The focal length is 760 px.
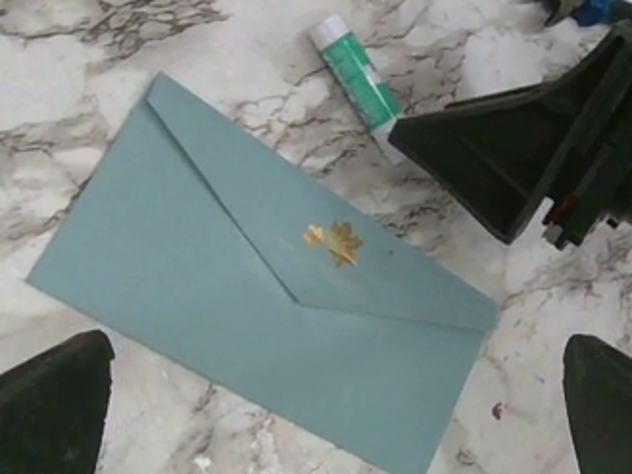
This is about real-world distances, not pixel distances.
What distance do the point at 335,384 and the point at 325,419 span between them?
0.017 meters

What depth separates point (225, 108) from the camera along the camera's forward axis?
0.366m

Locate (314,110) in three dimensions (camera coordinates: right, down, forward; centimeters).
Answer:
(0.0, -6.4, 38.7)

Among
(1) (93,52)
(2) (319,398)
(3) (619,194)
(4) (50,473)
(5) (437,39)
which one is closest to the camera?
(4) (50,473)

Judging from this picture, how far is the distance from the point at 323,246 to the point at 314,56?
0.323 feet

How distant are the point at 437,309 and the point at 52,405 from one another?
0.984 feet

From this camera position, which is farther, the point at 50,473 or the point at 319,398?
the point at 319,398

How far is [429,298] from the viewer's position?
401mm

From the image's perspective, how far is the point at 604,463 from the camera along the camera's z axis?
0.392 ft

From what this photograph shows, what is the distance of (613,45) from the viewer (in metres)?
0.273

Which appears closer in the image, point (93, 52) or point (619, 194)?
point (619, 194)

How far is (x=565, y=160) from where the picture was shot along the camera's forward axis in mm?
297

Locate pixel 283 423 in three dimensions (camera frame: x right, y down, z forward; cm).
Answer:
(-1.5, 9.0, 36.2)

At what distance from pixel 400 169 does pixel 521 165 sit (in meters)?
0.099

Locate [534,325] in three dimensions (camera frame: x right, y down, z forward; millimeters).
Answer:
(130, 53, 438)

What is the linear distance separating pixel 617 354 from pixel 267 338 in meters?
0.248

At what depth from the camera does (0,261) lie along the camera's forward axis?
315mm

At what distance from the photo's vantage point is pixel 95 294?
32.9 centimetres

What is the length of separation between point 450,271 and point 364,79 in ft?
0.379

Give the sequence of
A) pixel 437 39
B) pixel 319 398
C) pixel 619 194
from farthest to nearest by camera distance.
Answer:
pixel 437 39 → pixel 319 398 → pixel 619 194

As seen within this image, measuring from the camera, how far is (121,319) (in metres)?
0.333

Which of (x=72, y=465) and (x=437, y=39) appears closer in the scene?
(x=72, y=465)

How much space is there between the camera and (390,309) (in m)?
0.389
